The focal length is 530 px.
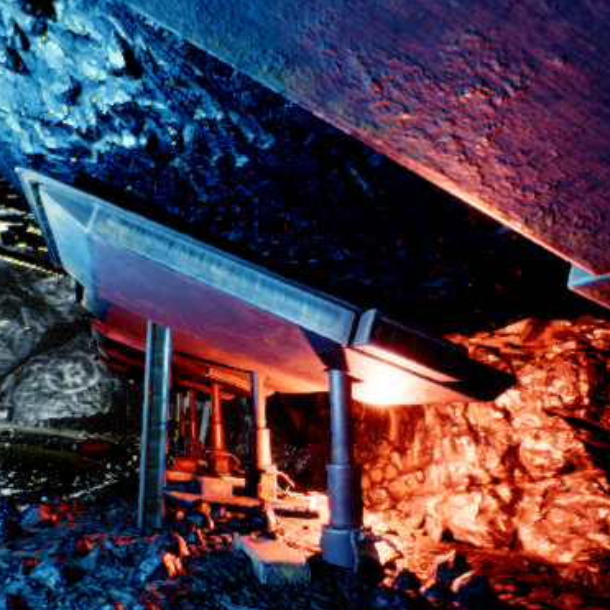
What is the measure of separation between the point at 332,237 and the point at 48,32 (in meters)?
1.42

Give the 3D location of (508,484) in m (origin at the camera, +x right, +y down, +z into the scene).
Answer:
(2.11, 1.89, 5.32)

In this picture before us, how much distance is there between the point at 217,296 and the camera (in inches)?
120

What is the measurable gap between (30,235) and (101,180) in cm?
596

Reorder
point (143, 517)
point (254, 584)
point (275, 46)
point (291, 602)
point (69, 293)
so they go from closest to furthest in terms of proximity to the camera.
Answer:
point (275, 46) → point (291, 602) → point (254, 584) → point (143, 517) → point (69, 293)

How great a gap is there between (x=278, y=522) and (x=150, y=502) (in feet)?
4.27

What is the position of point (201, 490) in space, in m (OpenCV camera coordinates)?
(-1.15, 2.07, 5.52)

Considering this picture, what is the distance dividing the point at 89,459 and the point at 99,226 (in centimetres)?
1048

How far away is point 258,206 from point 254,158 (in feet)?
1.24

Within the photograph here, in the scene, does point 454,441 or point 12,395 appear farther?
point 12,395

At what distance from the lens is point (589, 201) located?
1292mm

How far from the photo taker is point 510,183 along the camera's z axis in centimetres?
133

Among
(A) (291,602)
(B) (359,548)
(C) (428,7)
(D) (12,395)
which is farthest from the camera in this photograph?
(D) (12,395)

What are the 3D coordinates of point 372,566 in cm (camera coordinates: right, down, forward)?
(45, 175, 329)

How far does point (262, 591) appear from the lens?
2896mm

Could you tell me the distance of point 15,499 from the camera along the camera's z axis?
16.8 ft

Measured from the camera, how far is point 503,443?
17.6 feet

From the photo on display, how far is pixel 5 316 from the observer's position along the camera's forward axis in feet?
56.9

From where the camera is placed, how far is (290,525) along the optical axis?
4.89 m

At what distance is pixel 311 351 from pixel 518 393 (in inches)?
104

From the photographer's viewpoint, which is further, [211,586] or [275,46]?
[211,586]

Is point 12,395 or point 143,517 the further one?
point 12,395

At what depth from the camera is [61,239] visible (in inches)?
130
